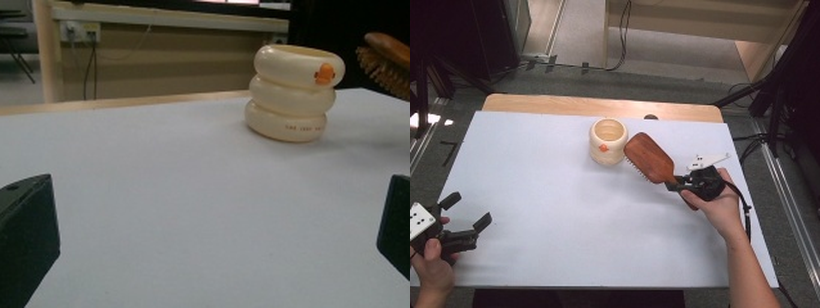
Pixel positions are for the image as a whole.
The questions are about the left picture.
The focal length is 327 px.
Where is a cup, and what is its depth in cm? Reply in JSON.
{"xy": [292, 92], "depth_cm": 36.5}
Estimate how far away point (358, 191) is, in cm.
31.3
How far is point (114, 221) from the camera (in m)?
0.24
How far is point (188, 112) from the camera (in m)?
0.47
